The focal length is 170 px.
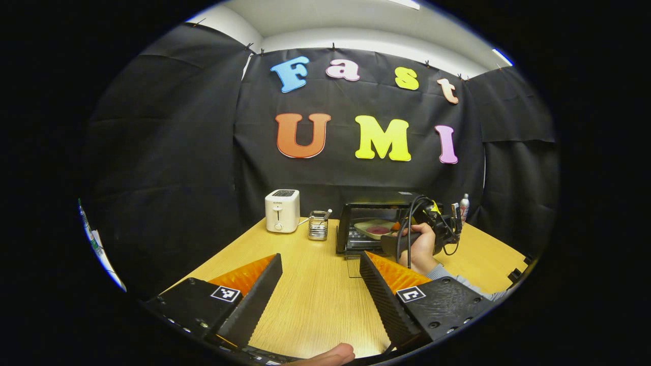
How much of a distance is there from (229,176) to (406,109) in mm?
1174

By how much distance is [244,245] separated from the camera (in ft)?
1.520

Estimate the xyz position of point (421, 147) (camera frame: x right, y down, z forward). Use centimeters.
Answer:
(60.0, -26.6, 84.1)

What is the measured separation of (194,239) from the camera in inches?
22.88

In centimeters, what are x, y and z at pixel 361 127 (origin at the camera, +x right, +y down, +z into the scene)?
(21.9, -37.5, 85.3)

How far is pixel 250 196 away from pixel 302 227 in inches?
16.28

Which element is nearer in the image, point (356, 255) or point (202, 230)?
point (356, 255)

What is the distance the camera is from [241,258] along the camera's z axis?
388 millimetres

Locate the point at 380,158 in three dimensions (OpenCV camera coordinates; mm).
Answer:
(319, -173, 861)

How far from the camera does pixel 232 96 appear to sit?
2.294 ft

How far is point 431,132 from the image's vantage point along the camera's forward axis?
0.835 m

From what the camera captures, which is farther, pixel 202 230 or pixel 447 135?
pixel 447 135

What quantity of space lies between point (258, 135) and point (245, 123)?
0.418 ft

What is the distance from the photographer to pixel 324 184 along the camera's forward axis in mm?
865

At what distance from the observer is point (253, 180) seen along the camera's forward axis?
0.865 meters

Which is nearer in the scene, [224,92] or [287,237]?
[287,237]

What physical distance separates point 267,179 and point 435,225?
31.62 inches

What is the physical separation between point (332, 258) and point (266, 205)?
0.315 meters

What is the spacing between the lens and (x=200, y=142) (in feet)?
1.948

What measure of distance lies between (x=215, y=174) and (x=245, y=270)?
2.597ft

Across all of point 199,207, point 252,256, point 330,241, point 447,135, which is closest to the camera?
point 252,256

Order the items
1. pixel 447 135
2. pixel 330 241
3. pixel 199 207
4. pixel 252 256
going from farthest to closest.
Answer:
pixel 447 135 → pixel 199 207 → pixel 330 241 → pixel 252 256

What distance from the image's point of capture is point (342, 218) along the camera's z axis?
1.418 feet
